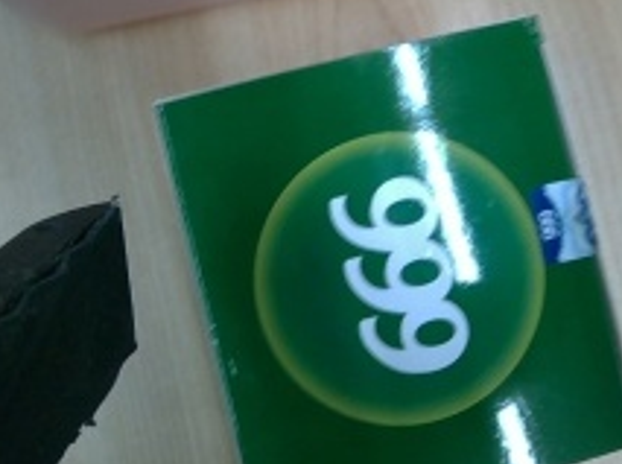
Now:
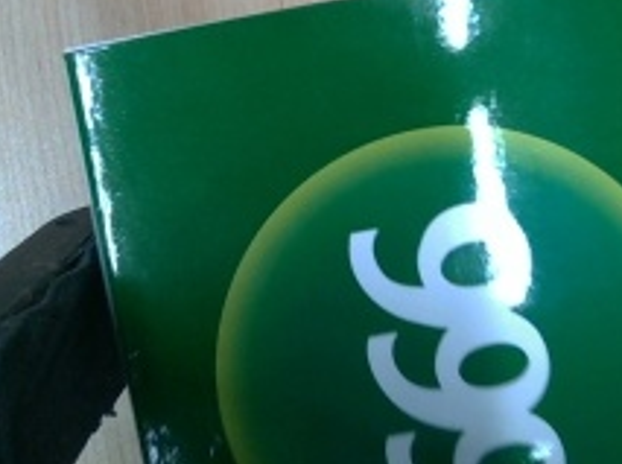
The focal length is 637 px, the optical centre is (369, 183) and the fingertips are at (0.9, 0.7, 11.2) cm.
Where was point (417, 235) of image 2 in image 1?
[370, 197]
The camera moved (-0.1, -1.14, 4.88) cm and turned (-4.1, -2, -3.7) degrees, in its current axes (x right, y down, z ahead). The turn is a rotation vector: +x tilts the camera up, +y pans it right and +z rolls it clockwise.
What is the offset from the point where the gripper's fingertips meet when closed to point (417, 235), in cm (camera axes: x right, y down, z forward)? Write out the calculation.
In image 1: (370, 197)
Lens distortion: small
Without the rotation = (370, 197) rotated by (4.1, 2, 3.7) degrees = (393, 152)
Parallax in y = 152 - 235 = -83 px
Pixels from centre = 152 - 183 = -31 px
Depth = (focal length · move down - pixels from centre · move ahead) / parallax = (637 · (-1.14) - (-31) · 4.88) / (-83) = (-726.18 - (-151.28)) / (-83) = -574.9 / (-83) = 6.9 cm
Right of the camera = (x - centre x) · depth / focal length = (417 - 369) · 6.9 / 637 = 0.5 cm
Down from the camera = (y - centre y) · depth / focal length = (235 - 183) · 6.9 / 637 = 0.6 cm
Offset = (right, down, depth) - fingertips = (0.5, 0.6, 6.9) - (0.9, 0.7, 11.2) = (-0.4, -0.1, -4.3) cm
Between the fingers? maybe
